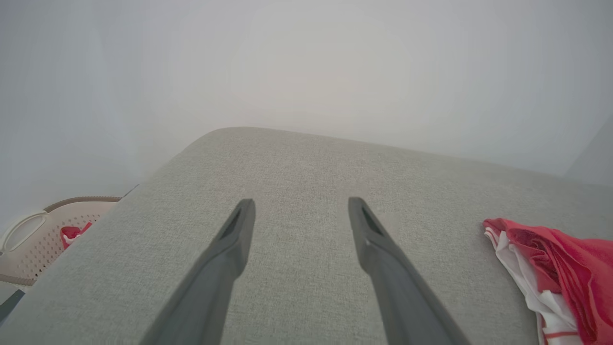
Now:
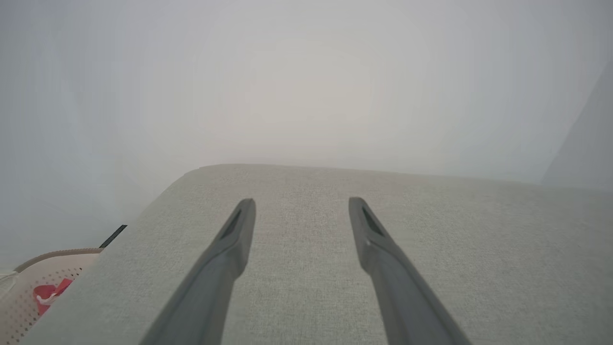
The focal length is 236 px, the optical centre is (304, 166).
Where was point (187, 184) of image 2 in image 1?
[210, 141]
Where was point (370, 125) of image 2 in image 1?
[394, 102]
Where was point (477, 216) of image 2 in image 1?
[495, 195]
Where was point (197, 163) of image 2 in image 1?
[218, 126]
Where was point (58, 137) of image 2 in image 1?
[87, 88]
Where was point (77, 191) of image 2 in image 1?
[103, 143]
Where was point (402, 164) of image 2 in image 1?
[421, 145]
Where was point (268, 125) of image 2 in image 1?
[290, 93]
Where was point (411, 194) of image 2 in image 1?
[429, 169]
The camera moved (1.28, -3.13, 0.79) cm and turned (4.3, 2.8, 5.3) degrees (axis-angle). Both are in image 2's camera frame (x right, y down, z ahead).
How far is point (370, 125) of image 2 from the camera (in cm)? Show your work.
In image 1: (394, 102)
Lens distortion: small
Corrected for the turn = (394, 102) rotated by (-4.3, -2.8, -5.3) degrees = (374, 114)
Disparity in y = 114 − 125 = -11 px
Pixels from centre = 114 − 166 = -52 px
Depth = (focal length × move down − pixels from centre × move ahead) ÷ disparity = (236 × (-3.13) − (-52) × 0.79) ÷ (-11) = (-738.68 − (-41.08)) ÷ (-11) = -697.6 ÷ (-11) = 63.4 cm
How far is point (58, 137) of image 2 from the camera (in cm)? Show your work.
In image 1: (87, 88)
Lens distortion: too large to triangulate
Depth by eye ≈ 58.0 cm
